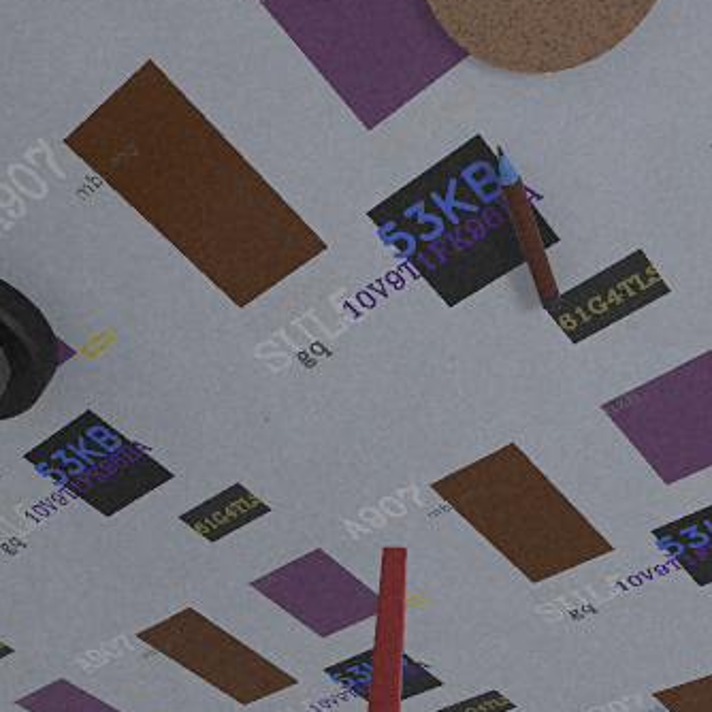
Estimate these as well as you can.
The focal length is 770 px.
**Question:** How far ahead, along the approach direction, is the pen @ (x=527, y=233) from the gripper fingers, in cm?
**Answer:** I'd say 25.4cm.

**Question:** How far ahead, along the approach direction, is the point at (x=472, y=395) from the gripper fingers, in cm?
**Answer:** I'd say 28.2cm.

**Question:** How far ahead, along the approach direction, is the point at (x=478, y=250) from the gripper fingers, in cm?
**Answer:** I'd say 26.7cm.

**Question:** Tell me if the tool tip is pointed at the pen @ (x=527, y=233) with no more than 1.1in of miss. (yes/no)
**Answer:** no

